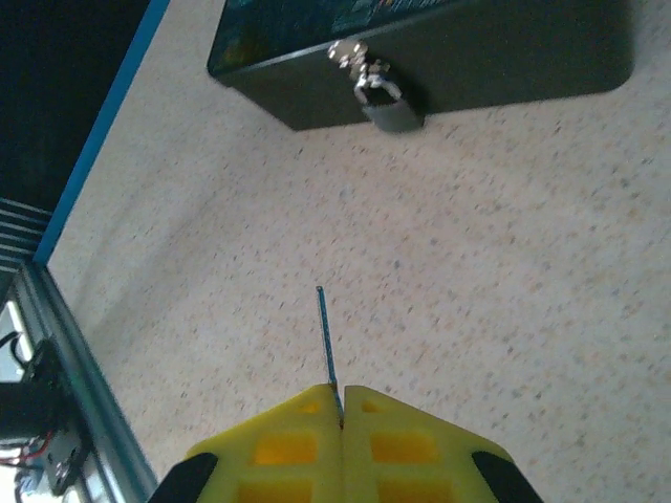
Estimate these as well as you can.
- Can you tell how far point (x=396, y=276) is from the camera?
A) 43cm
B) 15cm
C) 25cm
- C
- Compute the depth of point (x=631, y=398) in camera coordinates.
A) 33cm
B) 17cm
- B
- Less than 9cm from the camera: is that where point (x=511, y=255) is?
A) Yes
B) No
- B
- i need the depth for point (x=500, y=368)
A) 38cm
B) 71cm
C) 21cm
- C
